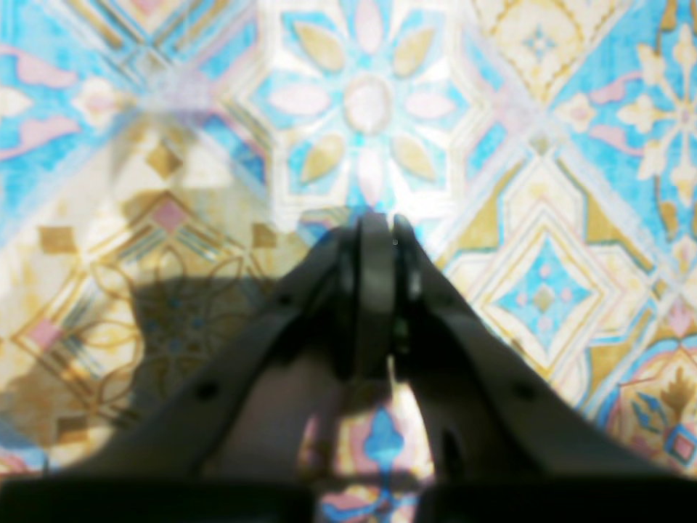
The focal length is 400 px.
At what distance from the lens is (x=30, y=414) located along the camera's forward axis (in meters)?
0.11

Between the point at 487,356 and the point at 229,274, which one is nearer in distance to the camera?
the point at 487,356

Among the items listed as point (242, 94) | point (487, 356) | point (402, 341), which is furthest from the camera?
point (242, 94)

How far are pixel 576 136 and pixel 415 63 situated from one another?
64mm

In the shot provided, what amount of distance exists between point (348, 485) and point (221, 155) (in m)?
0.11

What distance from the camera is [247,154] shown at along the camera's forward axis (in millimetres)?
118

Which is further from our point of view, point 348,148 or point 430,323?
point 348,148

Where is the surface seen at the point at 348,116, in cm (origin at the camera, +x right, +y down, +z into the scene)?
(0.0, -4.4, 12.2)

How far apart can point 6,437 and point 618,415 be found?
0.20m

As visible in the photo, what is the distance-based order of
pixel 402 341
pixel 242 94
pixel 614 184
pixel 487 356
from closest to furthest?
1. pixel 487 356
2. pixel 402 341
3. pixel 242 94
4. pixel 614 184

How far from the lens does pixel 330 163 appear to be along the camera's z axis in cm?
12.2

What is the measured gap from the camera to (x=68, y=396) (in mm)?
114

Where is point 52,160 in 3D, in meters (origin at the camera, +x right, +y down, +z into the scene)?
(-0.078, -0.027, 0.110)

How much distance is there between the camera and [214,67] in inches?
4.54

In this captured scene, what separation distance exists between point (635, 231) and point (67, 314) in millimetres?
189

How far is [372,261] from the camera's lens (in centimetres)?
9.2

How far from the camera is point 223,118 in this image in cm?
11.6

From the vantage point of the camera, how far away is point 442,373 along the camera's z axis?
0.263ft

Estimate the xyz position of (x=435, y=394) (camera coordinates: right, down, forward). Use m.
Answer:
(0.019, 0.029, 0.086)

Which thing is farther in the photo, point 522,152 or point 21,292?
point 522,152

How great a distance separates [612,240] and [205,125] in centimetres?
14.5

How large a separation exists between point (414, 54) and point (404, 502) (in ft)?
0.48

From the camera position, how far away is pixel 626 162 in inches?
5.48
